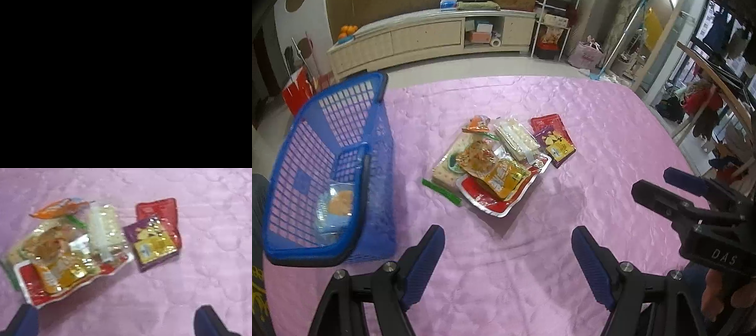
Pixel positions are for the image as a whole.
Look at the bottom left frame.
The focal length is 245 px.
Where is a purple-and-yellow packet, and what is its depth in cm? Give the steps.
Position in the image: (155, 242)
Edges: (133, 249), (167, 232)
Size in the image = √((167 - 133)² + (249 - 232)²) = 38 px
True size ≈ 5.0 cm
Depth = focal length · true size / size in the image = 245 · 5.0 / 38 = 32.2 cm
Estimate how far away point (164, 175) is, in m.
0.403
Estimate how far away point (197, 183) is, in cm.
38.0
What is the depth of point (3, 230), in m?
0.377
